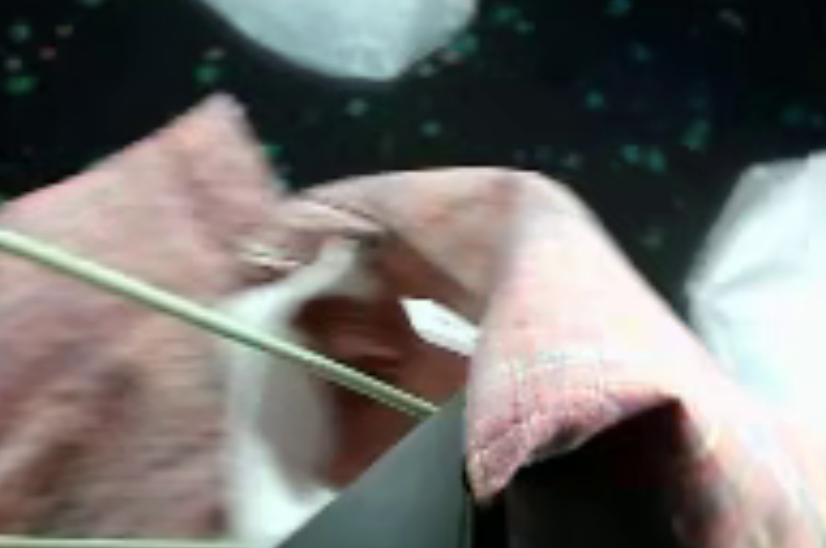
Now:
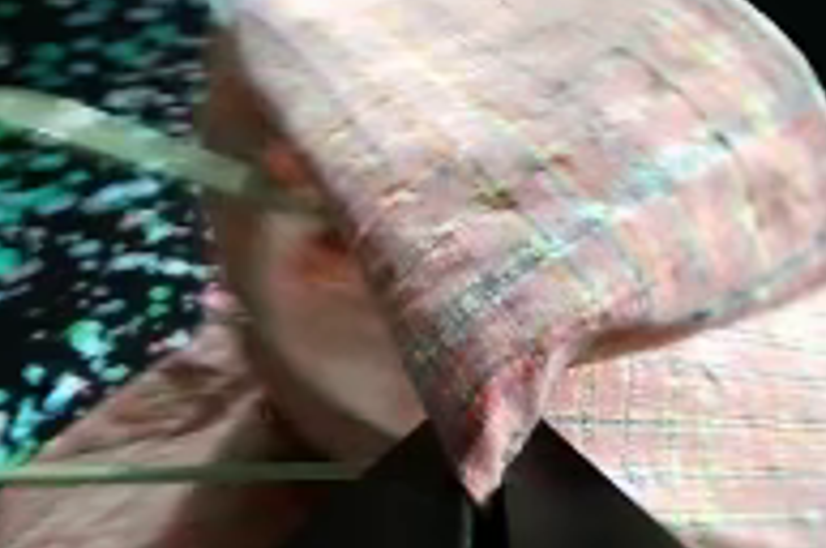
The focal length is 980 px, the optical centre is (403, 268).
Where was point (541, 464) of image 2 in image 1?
on the gripper
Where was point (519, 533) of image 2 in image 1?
on the gripper
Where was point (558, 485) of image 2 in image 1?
on the gripper
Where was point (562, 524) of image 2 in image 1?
on the gripper
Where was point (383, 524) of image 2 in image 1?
on the gripper
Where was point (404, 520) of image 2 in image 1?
on the gripper
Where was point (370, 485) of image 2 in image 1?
on the gripper
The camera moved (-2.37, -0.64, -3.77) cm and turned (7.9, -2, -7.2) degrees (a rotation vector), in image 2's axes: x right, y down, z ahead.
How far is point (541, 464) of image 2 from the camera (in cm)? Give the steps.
In image 1: it moves with the camera, so can't triangulate
Depth: about 12.8 cm
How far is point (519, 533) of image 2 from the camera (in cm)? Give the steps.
In image 1: it moves with the camera, so can't triangulate
Depth: about 11.3 cm
